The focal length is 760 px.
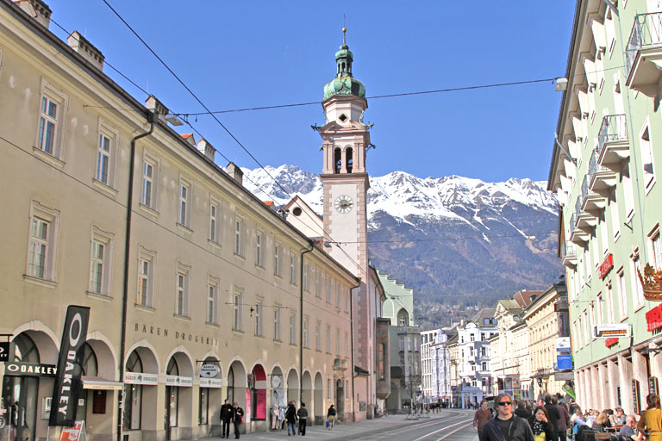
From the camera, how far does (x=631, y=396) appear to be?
75.8 ft

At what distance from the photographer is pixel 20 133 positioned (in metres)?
17.8

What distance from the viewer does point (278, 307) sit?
3797 centimetres

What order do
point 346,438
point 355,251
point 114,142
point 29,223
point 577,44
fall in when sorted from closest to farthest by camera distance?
point 29,223, point 114,142, point 577,44, point 346,438, point 355,251

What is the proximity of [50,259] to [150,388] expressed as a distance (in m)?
7.25

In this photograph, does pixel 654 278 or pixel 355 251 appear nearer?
pixel 654 278

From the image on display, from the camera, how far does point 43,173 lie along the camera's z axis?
18734 mm

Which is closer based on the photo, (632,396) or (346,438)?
(632,396)

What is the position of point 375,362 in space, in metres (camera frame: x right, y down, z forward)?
(4.06, 12.96, 69.75)

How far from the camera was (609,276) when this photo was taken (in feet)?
86.2

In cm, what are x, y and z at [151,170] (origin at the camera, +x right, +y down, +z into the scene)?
(-590, -163, 2505)

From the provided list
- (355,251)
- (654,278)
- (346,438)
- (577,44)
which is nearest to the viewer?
(654,278)

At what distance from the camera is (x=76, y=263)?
1992cm

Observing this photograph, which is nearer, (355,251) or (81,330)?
(81,330)

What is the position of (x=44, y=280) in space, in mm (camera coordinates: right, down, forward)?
(-6893, 1441, 18359)

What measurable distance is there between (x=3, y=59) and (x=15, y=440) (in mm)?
8714

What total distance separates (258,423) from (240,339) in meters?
5.00

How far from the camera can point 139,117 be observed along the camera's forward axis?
23.3 meters

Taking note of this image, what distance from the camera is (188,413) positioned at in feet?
89.1

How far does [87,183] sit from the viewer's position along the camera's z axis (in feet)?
68.2

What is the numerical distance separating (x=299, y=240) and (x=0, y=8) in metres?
26.2

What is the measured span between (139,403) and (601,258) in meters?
17.2

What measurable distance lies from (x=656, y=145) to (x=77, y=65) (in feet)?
46.9
